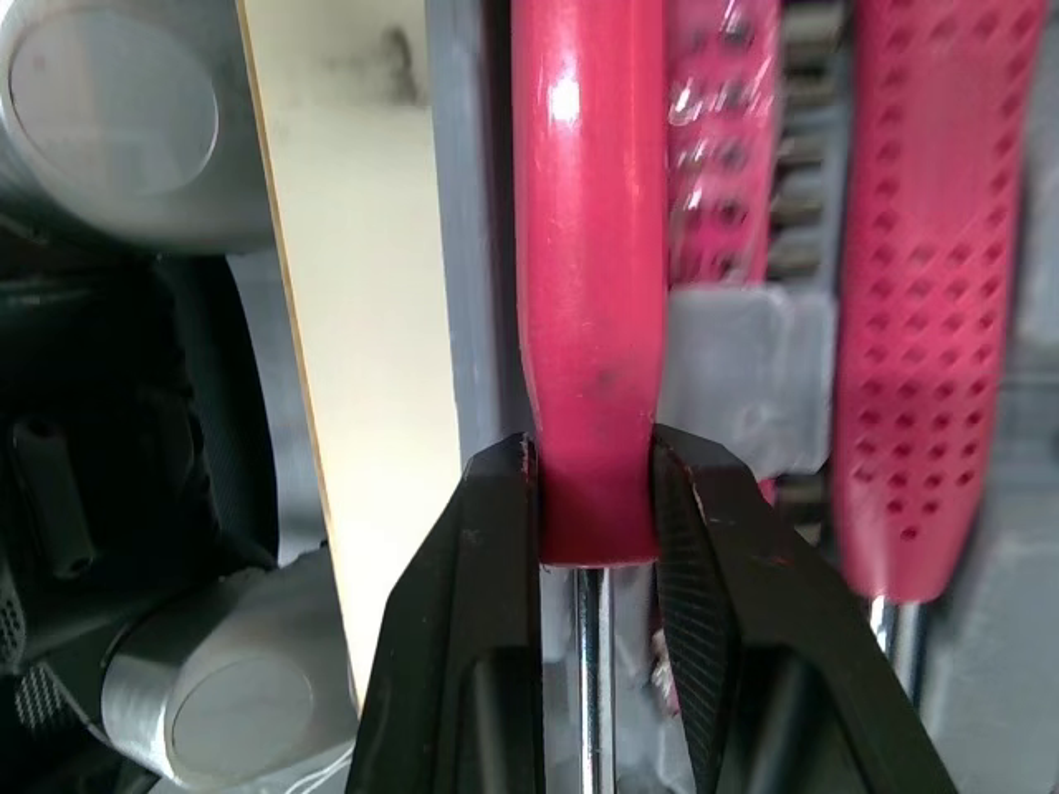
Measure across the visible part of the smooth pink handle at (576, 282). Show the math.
Physical size ≈ 1.9 cm
Opposite edges: (518, 282), (666, 282)
Size in the image = 666 - 518 = 148 px
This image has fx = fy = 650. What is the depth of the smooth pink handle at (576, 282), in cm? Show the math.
Depth = focal length × physical size / size in the image = 650 × 1.9 / 148 = 8.3 cm
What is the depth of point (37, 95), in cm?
19.4
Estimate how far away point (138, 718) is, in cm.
26.4
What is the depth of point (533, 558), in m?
0.066
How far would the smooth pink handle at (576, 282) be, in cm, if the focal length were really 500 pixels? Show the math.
Depth = focal length × physical size / size in the image = 500 × 1.9 / 148 = 6.4 cm
